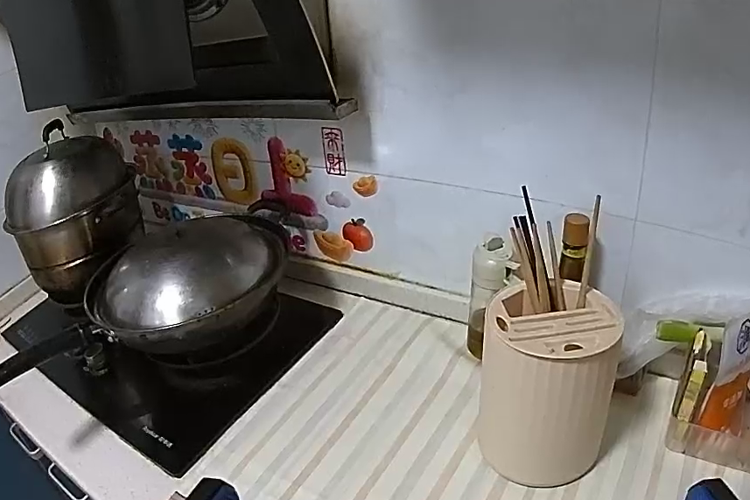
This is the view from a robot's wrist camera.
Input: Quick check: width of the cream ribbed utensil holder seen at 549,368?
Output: About 13.8cm
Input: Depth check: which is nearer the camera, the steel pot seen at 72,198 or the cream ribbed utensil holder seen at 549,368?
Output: The cream ribbed utensil holder
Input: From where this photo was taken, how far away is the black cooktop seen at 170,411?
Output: About 68.9cm
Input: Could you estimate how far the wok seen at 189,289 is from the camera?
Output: About 69.7cm
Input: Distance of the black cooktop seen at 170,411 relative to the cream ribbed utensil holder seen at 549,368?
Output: About 53.9cm
